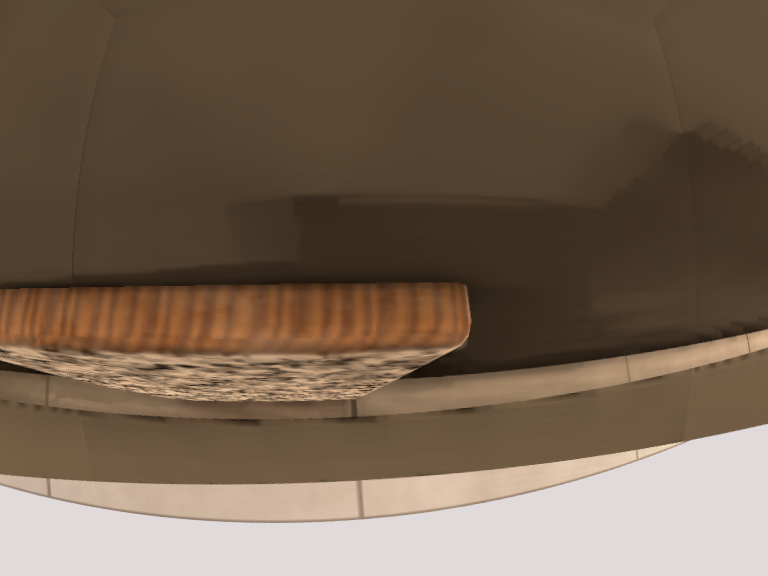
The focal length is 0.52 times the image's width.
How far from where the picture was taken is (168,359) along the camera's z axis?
0.961 ft

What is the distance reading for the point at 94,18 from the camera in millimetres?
70

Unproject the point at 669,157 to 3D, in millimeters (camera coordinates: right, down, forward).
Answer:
(137, -63, 150)

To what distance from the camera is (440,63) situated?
0.351 feet

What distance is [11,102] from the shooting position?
8.4 cm

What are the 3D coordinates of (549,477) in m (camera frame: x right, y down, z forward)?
(0.527, 0.603, 1.092)

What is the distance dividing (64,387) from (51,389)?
5.8 cm

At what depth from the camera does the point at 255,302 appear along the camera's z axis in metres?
0.279

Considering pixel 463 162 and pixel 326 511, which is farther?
pixel 326 511

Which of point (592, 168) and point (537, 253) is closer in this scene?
point (592, 168)

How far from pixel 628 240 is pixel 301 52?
0.816 ft

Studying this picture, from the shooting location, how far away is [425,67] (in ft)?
0.356

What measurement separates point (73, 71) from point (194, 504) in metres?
1.152

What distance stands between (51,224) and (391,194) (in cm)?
18.9

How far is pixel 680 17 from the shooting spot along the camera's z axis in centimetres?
7.8

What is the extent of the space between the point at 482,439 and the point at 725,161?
220 mm

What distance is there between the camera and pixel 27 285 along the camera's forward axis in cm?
24.0

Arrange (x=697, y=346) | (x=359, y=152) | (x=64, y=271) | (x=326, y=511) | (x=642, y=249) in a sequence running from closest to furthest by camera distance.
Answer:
(x=359, y=152)
(x=64, y=271)
(x=642, y=249)
(x=326, y=511)
(x=697, y=346)

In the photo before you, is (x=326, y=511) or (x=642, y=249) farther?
(x=326, y=511)

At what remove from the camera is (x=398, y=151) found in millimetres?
150

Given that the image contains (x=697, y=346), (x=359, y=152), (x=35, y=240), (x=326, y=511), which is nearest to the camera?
(x=359, y=152)

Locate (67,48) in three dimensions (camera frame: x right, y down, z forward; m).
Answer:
(-0.093, -0.071, 0.076)

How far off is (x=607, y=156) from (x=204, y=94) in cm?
16.4
